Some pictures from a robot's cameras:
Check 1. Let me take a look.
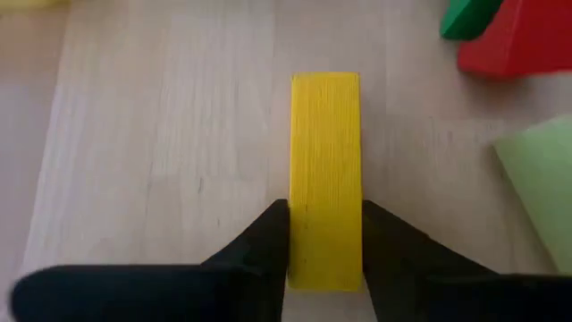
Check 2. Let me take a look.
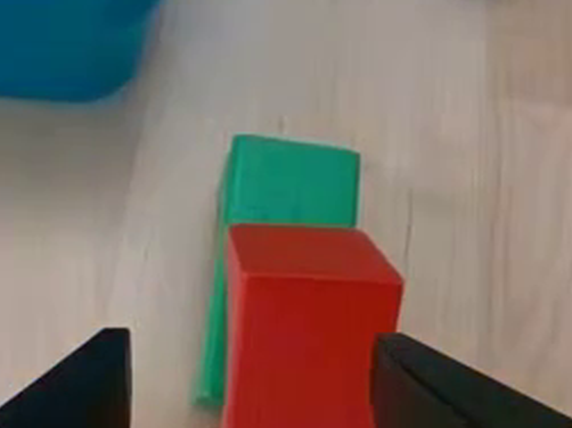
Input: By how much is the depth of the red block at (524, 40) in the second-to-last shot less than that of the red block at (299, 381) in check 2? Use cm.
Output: 5.0 centimeters.
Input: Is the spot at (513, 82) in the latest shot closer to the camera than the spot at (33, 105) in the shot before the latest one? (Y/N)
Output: N.
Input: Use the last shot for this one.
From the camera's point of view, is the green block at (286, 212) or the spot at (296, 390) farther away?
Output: The green block at (286, 212).
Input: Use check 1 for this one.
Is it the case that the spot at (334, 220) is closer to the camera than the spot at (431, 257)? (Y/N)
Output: N.
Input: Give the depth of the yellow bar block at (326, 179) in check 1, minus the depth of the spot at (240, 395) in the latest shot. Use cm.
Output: -4.1 centimeters.
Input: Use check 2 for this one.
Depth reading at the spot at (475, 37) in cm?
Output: 22.7 centimeters.
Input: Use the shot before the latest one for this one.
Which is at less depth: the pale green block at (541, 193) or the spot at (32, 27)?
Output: The pale green block at (541, 193).
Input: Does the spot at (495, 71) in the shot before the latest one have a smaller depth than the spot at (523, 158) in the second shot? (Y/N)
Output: Y.
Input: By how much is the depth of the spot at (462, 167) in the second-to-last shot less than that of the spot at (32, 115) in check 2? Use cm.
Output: 7.8 centimeters.
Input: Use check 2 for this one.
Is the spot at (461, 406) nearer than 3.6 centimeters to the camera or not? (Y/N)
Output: N.
